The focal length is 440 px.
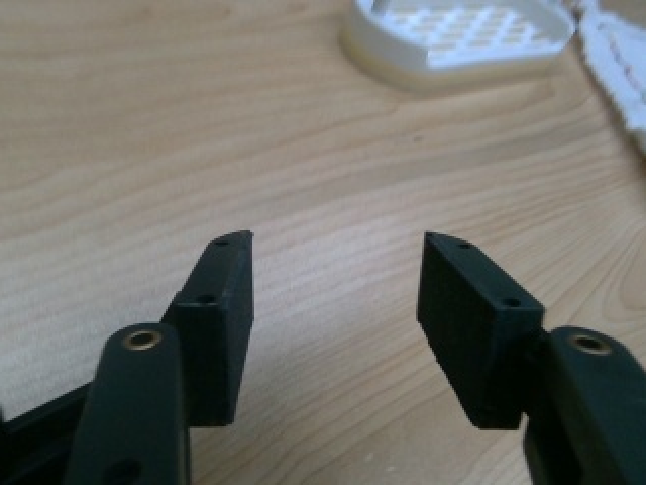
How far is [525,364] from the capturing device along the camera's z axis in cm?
7.5

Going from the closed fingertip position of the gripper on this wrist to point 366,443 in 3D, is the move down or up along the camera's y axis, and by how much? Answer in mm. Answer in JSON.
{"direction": "down", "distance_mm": 48}

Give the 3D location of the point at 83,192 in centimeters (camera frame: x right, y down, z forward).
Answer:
(-7.8, -1.6, 13.8)

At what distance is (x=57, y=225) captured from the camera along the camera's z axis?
0.129 m

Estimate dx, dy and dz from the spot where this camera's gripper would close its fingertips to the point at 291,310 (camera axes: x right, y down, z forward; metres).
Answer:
(-0.012, 0.014, 0.023)

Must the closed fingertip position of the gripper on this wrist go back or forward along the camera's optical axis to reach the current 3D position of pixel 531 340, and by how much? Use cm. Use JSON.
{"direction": "back", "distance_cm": 4.0}

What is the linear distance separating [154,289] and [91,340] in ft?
0.072

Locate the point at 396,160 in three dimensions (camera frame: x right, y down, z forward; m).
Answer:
(0.031, -0.035, 0.188)

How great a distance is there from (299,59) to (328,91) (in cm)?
2.4

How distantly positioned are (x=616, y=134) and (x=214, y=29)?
0.222 metres

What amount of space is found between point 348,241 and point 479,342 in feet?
0.279

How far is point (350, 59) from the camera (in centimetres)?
22.1

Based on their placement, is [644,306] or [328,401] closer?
[328,401]

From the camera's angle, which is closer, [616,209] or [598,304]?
[598,304]

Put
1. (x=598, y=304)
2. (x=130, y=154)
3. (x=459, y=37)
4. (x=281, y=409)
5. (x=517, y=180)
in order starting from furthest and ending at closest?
(x=459, y=37) > (x=517, y=180) > (x=598, y=304) > (x=130, y=154) > (x=281, y=409)

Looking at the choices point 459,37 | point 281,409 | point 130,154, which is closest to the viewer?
point 281,409

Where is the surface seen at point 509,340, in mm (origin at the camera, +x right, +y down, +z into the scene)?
(30, 16, 74)

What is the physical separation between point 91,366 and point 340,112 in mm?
142

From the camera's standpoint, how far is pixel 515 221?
0.188 meters

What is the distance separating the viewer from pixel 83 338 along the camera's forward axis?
0.115m

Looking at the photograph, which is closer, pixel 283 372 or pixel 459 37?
pixel 283 372

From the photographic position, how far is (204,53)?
0.636ft

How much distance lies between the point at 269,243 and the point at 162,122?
0.216 ft

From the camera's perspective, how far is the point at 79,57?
0.172m

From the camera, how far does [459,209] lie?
7.19 inches

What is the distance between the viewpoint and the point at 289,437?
11.7 centimetres

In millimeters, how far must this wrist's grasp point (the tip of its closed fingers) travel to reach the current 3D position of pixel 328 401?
39
